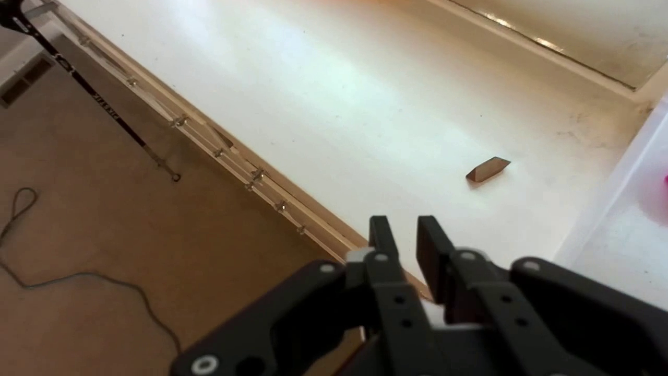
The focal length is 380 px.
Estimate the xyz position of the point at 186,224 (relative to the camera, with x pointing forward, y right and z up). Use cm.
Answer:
(162.3, -63.7, -14.2)

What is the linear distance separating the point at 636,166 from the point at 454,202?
248mm

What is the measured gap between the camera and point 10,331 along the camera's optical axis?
5.069 ft

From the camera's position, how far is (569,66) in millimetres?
648

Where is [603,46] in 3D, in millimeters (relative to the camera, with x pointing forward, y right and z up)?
(619, 429, 232)

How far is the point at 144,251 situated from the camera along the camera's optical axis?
1.599m

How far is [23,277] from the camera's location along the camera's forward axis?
163.1 cm

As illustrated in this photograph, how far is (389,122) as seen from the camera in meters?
0.654

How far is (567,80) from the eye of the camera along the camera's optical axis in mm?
639

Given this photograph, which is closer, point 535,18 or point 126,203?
point 535,18

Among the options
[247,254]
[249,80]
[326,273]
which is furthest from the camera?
[247,254]

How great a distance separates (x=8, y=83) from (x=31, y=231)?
93.4 cm

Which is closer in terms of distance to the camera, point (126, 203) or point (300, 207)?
point (300, 207)

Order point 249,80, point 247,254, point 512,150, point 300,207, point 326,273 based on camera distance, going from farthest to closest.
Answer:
1. point 247,254
2. point 300,207
3. point 249,80
4. point 512,150
5. point 326,273

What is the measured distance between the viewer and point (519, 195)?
57.4 centimetres

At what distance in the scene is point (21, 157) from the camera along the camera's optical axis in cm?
186.7

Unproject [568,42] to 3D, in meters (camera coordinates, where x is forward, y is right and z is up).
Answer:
(0.643, 0.387, 0.249)

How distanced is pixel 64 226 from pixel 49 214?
0.367 feet

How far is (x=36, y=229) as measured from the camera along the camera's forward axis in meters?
1.706

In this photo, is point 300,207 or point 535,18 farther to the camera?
point 300,207

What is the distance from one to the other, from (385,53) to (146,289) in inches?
53.16

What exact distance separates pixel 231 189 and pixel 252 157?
0.996m

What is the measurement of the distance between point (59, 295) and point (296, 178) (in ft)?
4.894
